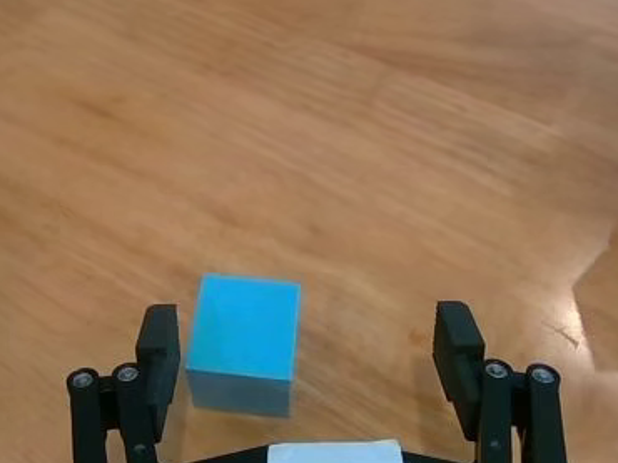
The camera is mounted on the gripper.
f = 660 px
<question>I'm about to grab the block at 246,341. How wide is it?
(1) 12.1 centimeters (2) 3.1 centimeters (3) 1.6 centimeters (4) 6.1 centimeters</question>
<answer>(2) 3.1 centimeters</answer>
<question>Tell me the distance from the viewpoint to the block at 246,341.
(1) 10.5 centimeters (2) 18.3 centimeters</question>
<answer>(2) 18.3 centimeters</answer>
